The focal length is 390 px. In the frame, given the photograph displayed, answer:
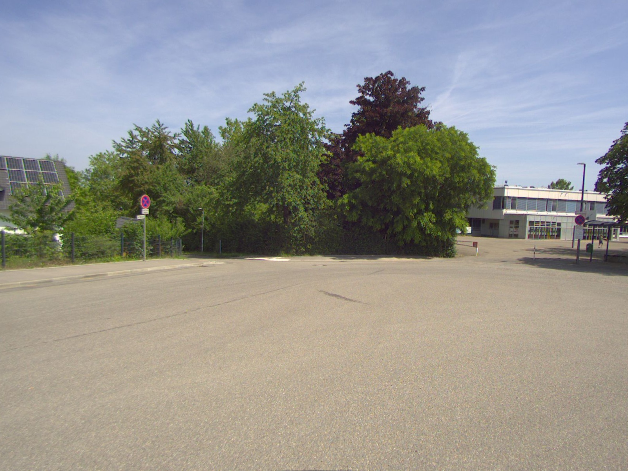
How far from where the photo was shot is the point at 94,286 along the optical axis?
1042 cm

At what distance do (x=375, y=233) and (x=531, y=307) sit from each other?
19.6 metres

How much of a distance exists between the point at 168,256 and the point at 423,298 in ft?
47.6

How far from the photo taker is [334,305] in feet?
27.0

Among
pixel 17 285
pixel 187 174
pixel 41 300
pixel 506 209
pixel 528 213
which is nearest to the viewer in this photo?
pixel 41 300

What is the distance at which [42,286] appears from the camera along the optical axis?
10.2 meters

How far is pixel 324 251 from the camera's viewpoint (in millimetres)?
27435

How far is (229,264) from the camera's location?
18.2 metres

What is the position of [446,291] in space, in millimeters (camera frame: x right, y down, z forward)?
(3721, 1509, 10763)

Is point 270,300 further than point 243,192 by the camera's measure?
No

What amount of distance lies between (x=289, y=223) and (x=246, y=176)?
174 inches

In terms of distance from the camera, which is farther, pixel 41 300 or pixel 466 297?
pixel 466 297

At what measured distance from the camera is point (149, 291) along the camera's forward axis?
942cm

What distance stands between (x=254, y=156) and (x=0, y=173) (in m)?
19.9

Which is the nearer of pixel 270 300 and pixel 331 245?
pixel 270 300

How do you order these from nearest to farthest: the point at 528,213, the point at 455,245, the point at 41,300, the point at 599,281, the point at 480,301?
1. the point at 41,300
2. the point at 480,301
3. the point at 599,281
4. the point at 455,245
5. the point at 528,213

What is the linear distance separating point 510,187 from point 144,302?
66.3 metres

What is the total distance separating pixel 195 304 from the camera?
314 inches

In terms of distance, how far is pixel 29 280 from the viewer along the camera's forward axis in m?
10.8

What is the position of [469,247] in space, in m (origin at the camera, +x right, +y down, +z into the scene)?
(13.17, 0.98, 32.51)

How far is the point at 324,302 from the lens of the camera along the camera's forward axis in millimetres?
8594

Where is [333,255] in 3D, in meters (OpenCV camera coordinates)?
(1.33, 1.28, 26.06)

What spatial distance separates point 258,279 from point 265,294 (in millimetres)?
3250
